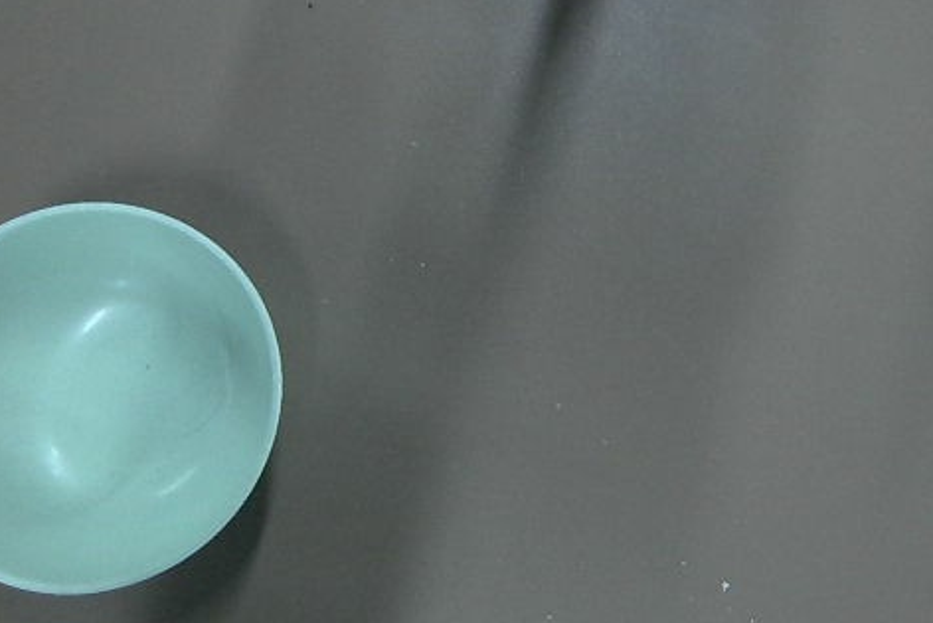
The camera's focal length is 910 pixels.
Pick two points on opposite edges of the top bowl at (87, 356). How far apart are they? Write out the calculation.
True size ≈ 13.5 cm
Edge pixels: (86, 204), (86, 592)
Apparent size = 592 - 204 = 388 px
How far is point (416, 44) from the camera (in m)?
0.406
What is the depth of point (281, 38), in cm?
40.1
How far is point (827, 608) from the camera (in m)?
0.381
